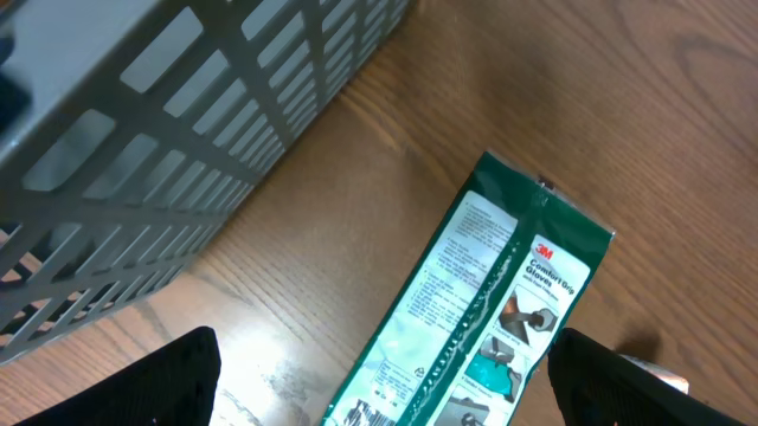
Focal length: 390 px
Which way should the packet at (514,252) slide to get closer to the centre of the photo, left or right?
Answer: Left
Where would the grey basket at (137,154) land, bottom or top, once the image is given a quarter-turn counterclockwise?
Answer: Bottom
